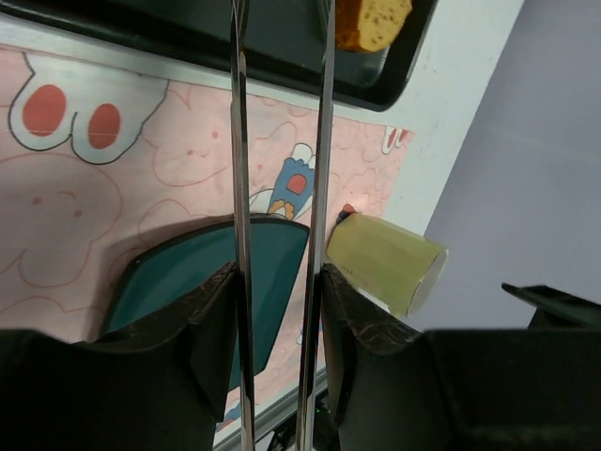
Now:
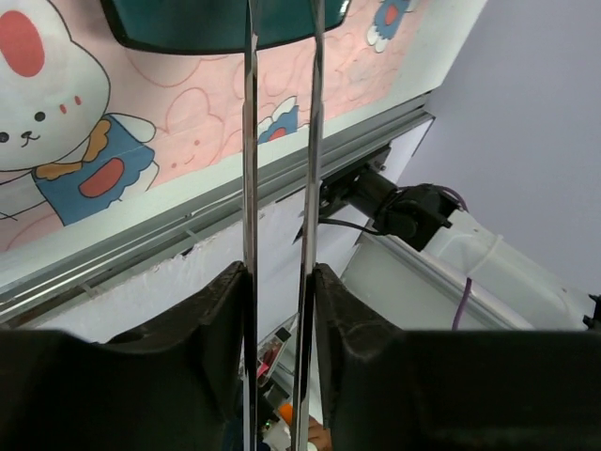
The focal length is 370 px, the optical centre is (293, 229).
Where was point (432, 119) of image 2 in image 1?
hidden
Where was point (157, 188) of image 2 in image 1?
out of view
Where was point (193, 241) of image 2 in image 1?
out of view
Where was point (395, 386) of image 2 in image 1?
on the gripper
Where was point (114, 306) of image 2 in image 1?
out of view
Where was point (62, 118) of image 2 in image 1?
out of view
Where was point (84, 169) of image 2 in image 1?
out of view
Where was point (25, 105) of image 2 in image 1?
out of view
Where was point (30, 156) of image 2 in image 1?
out of view
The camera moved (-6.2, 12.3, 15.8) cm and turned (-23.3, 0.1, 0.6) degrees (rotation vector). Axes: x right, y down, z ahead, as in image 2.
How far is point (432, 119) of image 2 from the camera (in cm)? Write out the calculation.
In image 1: hidden, so can't triangulate
Depth by eye ≈ 72.7 cm
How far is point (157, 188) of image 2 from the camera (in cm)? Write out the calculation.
In image 1: out of view, so can't triangulate
Depth by eye ≈ 24.5 cm
